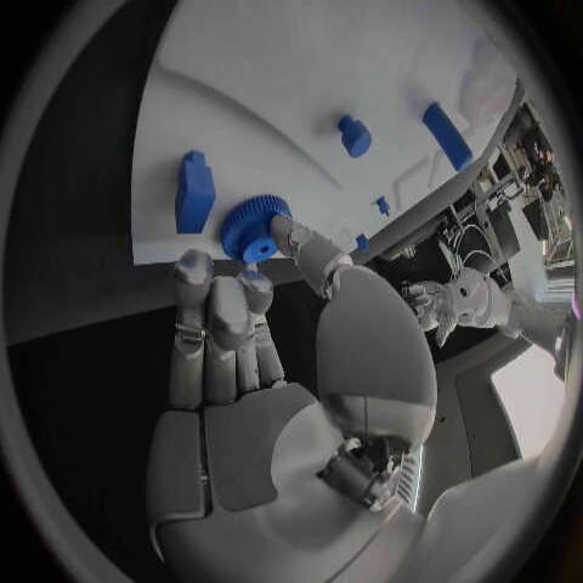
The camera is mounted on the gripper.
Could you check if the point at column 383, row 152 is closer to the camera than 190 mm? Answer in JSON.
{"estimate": true}

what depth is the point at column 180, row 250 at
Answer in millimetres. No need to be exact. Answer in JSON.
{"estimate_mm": 111}

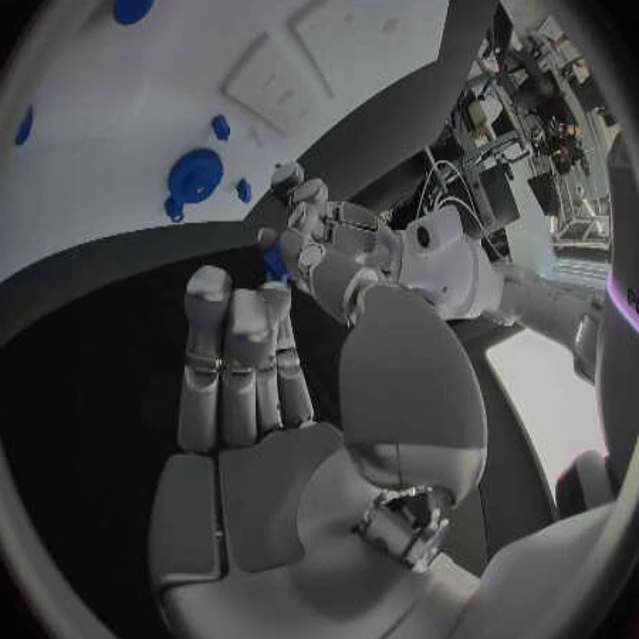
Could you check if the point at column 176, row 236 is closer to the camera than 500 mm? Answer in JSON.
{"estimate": true}

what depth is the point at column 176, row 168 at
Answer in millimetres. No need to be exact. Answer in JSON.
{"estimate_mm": 127}

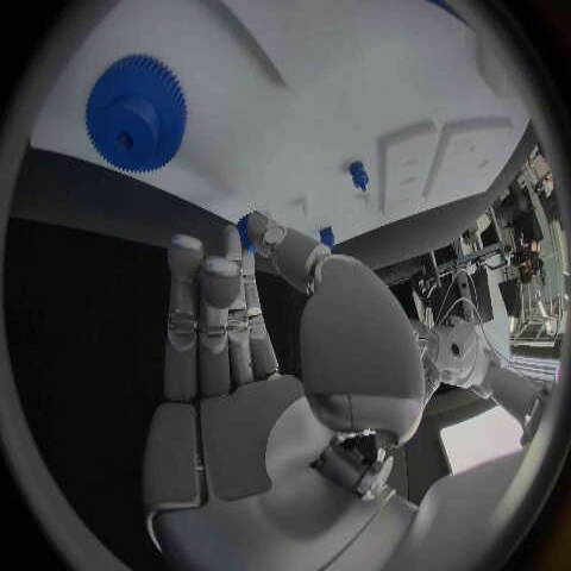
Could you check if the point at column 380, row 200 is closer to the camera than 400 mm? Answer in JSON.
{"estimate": true}

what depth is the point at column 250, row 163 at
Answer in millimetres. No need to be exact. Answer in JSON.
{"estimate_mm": 108}

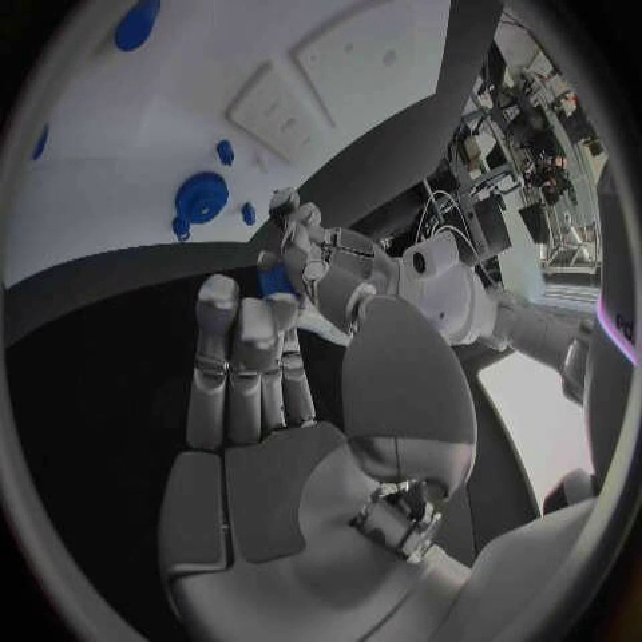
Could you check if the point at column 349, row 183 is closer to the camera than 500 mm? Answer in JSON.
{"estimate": true}

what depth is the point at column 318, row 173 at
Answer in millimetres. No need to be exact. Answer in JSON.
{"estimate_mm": 256}

